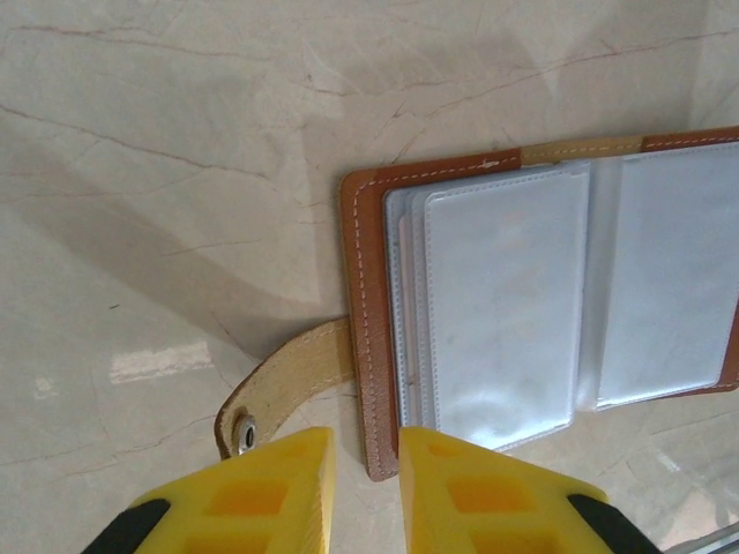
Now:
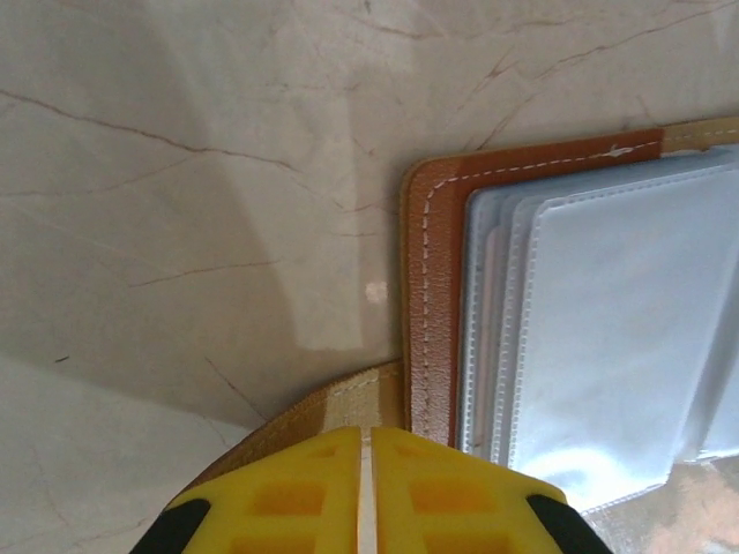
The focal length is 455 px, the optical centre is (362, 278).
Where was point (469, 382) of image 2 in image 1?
[398, 331]
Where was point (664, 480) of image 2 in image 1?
[567, 421]
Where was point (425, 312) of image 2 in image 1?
[361, 276]
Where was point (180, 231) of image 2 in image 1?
[194, 219]
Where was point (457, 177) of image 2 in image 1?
[375, 181]
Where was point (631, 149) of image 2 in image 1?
[498, 162]
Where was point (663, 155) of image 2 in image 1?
[523, 166]
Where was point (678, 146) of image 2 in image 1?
[535, 160]
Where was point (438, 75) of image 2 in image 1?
[358, 117]
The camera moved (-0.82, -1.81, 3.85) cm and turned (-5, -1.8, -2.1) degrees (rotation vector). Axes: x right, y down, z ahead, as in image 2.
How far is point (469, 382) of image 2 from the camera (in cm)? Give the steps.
In image 1: (398, 331)
Lens distortion: small
Corrected for the turn = (398, 331) rotated by (5, 1.8, 2.1) degrees = (411, 293)
Parallax in y = 293 - 382 = -89 px
Pixels from centre = 293 - 278 = 15 px
Depth = (focal length · move down - pixels from centre · move ahead) / parallax = (455 · (-1.81) - 15 · 3.85) / (-89) = (-823.55 - 57.75) / (-89) = -881.3 / (-89) = 9.9 cm
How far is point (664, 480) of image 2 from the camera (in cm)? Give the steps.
In image 1: (567, 421)
Lens distortion: small
Corrected for the turn = (567, 421) rotated by (5, 1.8, 2.1) degrees = (575, 388)
Parallax in y = 388 - 480 = -92 px
Pixels from centre = 388 - 278 = 110 px
Depth = (focal length · move down - pixels from centre · move ahead) / parallax = (455 · (-1.81) - 110 · 3.85) / (-92) = (-823.55 - 423.5) / (-92) = -1247.05 / (-92) = 13.6 cm
